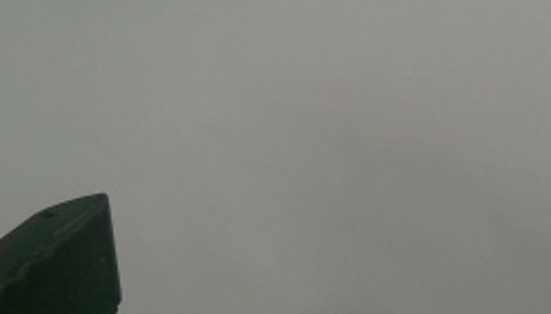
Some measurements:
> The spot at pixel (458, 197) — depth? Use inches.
approx. 6.4 inches
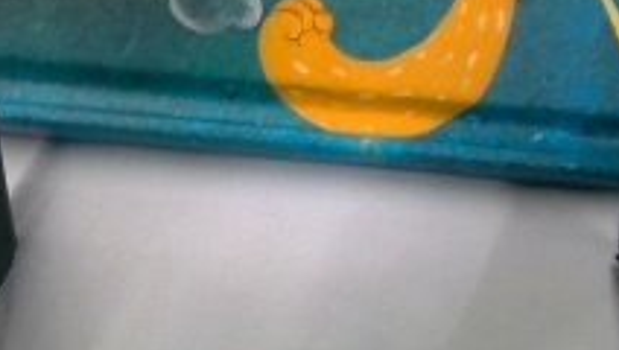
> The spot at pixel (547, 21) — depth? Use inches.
approx. 3.5 inches
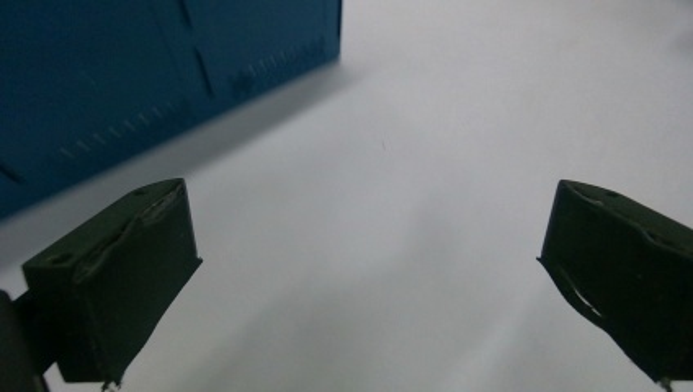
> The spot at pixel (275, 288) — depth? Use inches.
approx. 5.4 inches
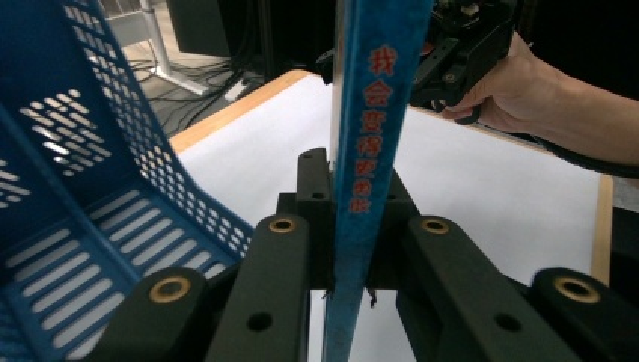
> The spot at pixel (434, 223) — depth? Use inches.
approx. 3.2 inches
